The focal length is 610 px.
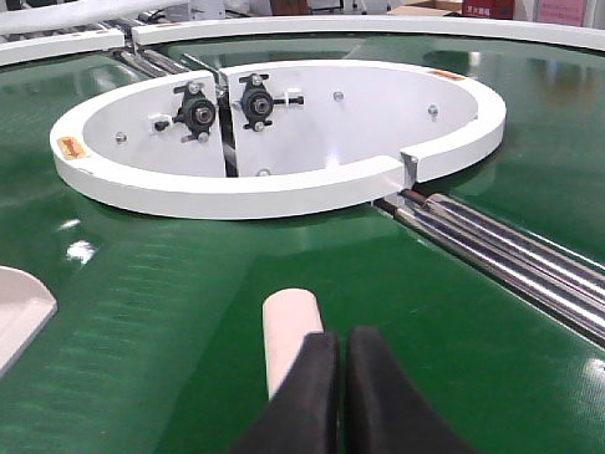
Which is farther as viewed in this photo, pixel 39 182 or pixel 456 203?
pixel 39 182

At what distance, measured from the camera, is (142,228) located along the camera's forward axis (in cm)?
67.0

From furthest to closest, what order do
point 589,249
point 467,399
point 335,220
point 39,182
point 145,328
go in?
point 39,182, point 335,220, point 589,249, point 145,328, point 467,399

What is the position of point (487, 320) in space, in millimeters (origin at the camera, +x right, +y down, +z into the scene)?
(151, 76, 495)

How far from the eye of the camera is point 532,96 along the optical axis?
3.521ft

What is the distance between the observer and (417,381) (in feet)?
1.438

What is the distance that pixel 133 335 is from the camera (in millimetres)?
507

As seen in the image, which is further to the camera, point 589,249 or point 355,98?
point 355,98

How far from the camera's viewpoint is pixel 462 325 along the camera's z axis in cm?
49.2

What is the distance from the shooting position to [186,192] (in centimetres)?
66.0

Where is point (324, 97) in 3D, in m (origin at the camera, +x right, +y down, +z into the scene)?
(0.042, -0.249, 1.174)

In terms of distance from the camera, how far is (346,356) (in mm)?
107

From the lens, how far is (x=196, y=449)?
1.305ft

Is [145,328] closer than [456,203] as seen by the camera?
Yes

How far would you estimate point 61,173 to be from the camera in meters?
0.778

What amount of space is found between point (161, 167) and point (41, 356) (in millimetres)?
601

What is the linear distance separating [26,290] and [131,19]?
1.614 m

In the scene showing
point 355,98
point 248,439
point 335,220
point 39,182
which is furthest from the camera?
point 355,98

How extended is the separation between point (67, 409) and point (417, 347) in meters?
0.253

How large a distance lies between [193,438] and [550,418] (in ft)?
0.765

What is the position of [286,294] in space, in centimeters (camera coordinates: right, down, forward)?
(-1.1, 4.8, 44.2)

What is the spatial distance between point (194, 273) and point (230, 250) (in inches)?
1.93

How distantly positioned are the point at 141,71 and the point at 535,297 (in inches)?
41.57
